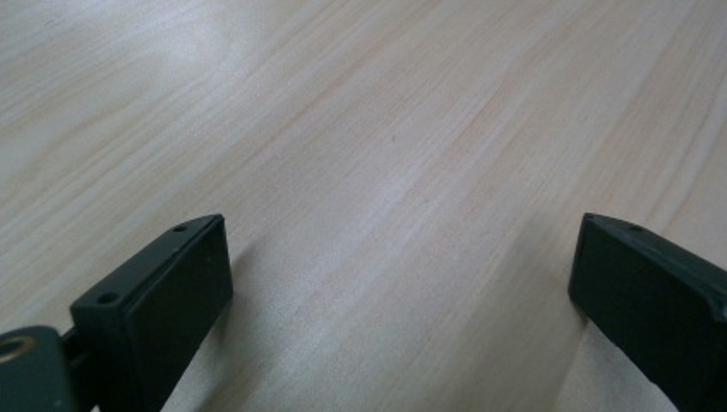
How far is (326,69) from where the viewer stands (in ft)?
0.445

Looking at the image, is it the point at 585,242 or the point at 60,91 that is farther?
the point at 60,91

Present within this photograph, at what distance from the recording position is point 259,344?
93 millimetres

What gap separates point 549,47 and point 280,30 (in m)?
0.104

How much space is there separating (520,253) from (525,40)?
88 millimetres

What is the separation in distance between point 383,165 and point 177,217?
64mm

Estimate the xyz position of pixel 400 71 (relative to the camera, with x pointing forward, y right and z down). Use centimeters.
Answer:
(13.5, 1.4, -4.9)

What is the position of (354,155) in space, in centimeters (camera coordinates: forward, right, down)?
(11.8, -0.2, -1.6)

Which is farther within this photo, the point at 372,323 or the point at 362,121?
the point at 362,121

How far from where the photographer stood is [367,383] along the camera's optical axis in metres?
0.089

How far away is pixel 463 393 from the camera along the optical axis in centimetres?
8.8

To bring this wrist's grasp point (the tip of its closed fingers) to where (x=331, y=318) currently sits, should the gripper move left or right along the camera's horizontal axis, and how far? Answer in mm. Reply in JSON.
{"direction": "left", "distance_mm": 18}

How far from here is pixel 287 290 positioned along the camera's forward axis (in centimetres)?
10.0

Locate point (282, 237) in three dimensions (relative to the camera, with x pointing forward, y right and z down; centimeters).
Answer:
(10.6, -2.3, 0.9)

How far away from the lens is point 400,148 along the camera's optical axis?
12.0 centimetres

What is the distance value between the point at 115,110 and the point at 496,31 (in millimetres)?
143

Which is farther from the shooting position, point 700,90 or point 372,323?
point 700,90

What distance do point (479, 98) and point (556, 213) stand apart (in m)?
0.047

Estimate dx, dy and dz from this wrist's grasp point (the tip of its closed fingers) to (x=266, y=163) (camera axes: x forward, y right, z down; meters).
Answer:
(0.005, -0.041, -0.020)

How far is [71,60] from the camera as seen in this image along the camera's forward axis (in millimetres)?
138

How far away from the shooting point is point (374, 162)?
0.117m

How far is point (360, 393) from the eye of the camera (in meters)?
0.088

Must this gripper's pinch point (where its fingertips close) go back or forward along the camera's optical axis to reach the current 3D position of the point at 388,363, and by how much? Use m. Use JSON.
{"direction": "back", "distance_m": 0.022}

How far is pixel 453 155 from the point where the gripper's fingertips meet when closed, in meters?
0.030

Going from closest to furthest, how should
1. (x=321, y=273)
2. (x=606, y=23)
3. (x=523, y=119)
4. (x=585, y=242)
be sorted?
(x=585, y=242)
(x=321, y=273)
(x=523, y=119)
(x=606, y=23)

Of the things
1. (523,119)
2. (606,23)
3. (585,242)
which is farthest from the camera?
(606,23)

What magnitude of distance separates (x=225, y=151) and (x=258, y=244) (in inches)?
1.37
